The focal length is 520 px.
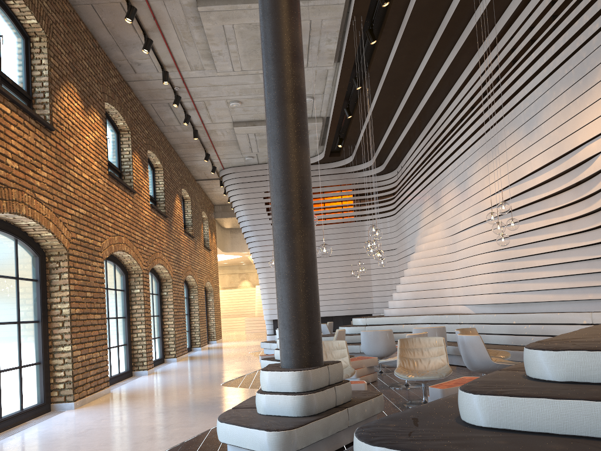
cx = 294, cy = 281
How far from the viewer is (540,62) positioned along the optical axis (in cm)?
672

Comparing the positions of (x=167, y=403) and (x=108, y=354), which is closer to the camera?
(x=167, y=403)

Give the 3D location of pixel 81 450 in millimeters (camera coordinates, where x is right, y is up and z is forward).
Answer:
(-2004, -1594, 4877)

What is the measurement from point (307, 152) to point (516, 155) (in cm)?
441

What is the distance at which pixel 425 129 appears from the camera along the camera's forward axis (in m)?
12.5

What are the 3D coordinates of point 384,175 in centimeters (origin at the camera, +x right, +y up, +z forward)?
(294, 344, 1686)

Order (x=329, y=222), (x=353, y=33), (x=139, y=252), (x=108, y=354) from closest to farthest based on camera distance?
(x=353, y=33) → (x=108, y=354) → (x=139, y=252) → (x=329, y=222)

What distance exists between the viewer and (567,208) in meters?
6.87

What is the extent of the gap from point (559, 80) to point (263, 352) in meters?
10.8

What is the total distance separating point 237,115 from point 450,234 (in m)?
6.08

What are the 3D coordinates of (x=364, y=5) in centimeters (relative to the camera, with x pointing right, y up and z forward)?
(112, 439, 823)

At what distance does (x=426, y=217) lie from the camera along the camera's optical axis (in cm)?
1248

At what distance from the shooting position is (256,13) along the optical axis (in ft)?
27.5

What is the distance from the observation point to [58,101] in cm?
735

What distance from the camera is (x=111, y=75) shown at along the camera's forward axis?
9804 millimetres

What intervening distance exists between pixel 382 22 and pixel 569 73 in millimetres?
3973

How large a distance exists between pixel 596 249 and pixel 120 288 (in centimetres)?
855

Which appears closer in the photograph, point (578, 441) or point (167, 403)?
point (578, 441)

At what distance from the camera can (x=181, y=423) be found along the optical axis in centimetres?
585

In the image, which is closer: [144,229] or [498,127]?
[498,127]

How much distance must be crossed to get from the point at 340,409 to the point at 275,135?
7.85 ft

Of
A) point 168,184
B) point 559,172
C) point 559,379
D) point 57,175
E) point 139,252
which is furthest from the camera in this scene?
point 168,184

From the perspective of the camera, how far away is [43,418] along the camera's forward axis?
6.70 meters
